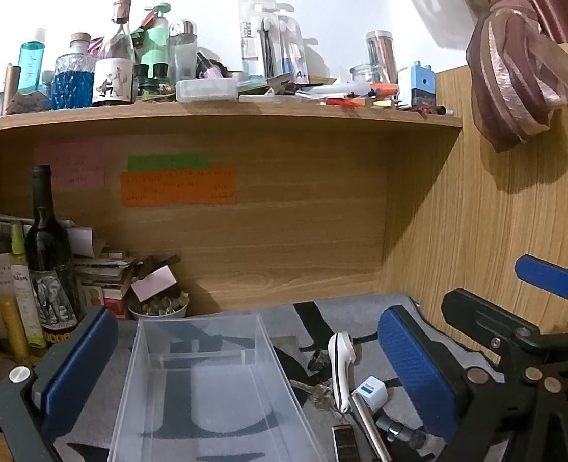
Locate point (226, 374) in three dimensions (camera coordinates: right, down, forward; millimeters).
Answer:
(-72, 194, 386)

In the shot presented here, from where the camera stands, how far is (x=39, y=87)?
33.3cm

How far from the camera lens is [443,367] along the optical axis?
75 mm

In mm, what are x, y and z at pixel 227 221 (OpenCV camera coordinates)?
(-103, -18, 565)

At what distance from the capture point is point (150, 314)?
1.491 feet

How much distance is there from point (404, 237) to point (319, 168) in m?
0.217

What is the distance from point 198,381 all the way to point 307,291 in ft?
1.059

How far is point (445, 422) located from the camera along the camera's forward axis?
2.56 inches

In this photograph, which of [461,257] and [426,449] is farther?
[461,257]

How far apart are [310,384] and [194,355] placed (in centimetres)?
16.3

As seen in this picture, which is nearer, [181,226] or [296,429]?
[296,429]

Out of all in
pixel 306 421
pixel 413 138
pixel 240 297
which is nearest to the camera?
pixel 306 421

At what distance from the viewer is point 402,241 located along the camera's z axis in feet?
1.964

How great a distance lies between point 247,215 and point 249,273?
11.1cm

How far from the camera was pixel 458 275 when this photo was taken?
0.448 meters

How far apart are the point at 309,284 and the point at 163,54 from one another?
0.502m

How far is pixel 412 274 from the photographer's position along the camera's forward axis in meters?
0.567

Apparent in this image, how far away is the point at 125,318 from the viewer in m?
0.442

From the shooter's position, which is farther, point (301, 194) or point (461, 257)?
point (301, 194)

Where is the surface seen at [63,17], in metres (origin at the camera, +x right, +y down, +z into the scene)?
(-0.424, -0.425, 0.395)

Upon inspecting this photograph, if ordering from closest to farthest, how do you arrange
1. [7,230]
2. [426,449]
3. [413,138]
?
[426,449] → [7,230] → [413,138]

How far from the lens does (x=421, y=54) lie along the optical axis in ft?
1.719

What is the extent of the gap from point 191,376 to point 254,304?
252 millimetres
